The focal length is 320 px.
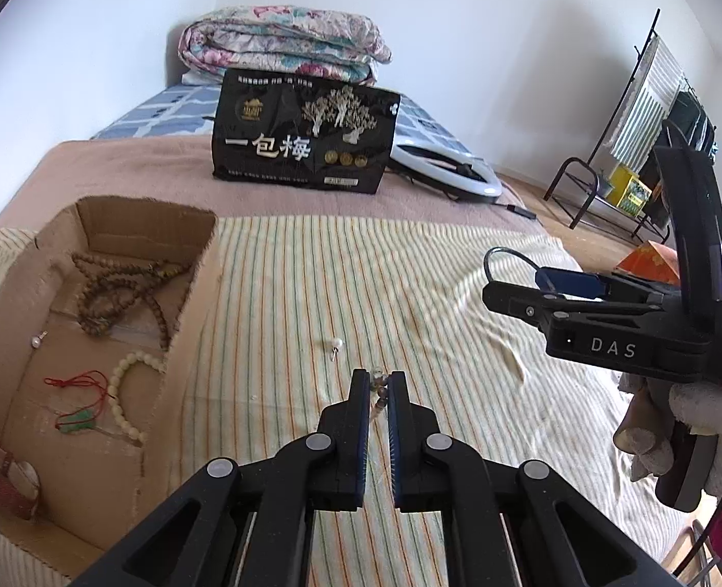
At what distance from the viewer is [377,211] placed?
1.339ft

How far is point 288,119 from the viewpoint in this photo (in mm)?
353

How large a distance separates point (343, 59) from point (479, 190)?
2.611 ft

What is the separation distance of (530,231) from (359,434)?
1.784 feet

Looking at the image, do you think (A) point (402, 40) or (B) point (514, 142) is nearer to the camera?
(A) point (402, 40)

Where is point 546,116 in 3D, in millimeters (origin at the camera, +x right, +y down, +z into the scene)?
(1169, -1150, 1538)

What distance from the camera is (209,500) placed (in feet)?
0.164

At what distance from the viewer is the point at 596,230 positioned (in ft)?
5.772

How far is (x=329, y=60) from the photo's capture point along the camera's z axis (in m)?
0.890

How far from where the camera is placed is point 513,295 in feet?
0.544

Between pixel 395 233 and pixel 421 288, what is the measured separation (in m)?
0.092

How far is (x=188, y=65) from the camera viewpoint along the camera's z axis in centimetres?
74.0

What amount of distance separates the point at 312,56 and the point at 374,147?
0.808 meters

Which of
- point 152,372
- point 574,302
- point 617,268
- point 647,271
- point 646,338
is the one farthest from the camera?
point 617,268

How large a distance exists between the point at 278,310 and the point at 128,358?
12.9 cm

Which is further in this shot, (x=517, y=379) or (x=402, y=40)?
(x=402, y=40)

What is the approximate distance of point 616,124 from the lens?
3.999 ft

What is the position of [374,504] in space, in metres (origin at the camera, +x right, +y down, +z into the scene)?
(0.007, 0.132, 0.167)

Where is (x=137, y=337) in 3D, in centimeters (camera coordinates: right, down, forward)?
(-16.9, 3.2, 19.4)

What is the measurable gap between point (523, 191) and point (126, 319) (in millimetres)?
2070

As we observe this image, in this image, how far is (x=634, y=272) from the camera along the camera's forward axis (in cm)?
120.7

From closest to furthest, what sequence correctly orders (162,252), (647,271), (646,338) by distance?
(646,338) → (162,252) → (647,271)

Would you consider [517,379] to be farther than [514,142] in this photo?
No
